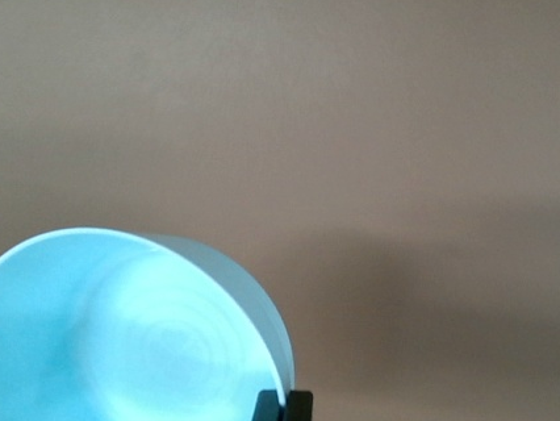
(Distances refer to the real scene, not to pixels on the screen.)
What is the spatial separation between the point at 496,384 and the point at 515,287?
75mm

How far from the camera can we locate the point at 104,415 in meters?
0.20

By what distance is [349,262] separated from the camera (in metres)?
0.36

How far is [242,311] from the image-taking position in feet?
0.49

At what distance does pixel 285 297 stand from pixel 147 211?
4.84 inches

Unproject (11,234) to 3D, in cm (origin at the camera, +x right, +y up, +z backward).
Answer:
(-21.5, -2.0, -42.5)

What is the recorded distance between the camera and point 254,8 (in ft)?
1.15

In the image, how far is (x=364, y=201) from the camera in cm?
35.4

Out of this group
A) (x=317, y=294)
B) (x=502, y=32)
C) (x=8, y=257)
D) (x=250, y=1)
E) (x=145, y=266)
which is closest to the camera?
(x=8, y=257)

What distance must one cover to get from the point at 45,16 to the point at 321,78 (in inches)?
8.13

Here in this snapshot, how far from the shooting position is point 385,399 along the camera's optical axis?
374 millimetres

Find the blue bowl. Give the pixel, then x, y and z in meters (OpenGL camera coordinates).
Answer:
[95, 366], at (-0.074, -0.063, -0.207)

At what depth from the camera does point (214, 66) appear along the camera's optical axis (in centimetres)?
36.3

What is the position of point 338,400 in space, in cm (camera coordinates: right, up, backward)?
(4.5, -14.7, -38.3)

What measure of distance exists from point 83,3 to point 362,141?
22.1cm

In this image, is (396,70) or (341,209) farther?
(341,209)

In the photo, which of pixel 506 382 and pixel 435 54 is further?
pixel 506 382

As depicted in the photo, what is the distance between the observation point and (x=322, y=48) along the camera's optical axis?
344mm
